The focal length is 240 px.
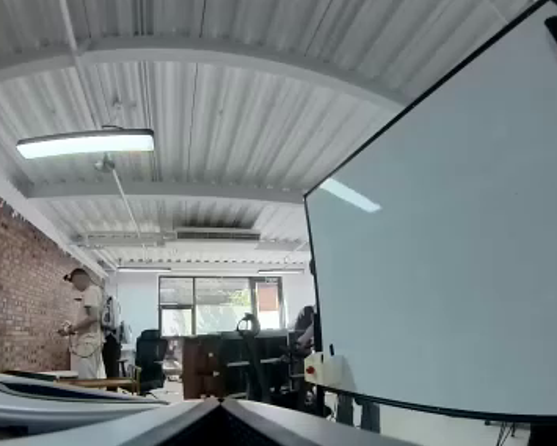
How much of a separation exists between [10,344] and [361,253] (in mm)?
3388

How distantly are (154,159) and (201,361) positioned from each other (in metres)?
2.180

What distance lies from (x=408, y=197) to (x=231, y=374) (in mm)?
1950

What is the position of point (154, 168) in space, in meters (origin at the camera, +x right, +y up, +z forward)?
(-1.390, 0.683, 2.555)

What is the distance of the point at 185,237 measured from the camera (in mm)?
3585

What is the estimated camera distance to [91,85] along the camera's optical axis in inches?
58.68

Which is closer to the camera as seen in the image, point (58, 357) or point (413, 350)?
point (413, 350)

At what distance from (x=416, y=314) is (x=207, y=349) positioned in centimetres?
175.9

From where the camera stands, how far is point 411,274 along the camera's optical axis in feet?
2.223

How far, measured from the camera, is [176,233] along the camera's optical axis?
11.666 feet

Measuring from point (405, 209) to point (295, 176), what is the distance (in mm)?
2496

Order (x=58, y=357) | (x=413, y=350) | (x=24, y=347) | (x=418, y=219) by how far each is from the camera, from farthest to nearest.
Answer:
(x=58, y=357), (x=24, y=347), (x=418, y=219), (x=413, y=350)

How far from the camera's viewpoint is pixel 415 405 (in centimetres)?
52.2

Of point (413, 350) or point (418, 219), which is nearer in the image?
point (413, 350)

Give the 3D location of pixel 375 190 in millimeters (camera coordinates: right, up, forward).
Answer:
(342, 120, 858)

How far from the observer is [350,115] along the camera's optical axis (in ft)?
7.697

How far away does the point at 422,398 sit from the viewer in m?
0.517

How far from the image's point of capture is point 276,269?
492.5cm

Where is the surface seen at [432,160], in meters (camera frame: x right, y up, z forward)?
(0.453, 0.197, 0.686)

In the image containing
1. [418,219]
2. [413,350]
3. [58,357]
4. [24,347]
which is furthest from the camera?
[58,357]

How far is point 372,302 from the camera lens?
77.2 cm

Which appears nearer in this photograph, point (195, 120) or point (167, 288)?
point (195, 120)

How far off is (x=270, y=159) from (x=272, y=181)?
1.444ft
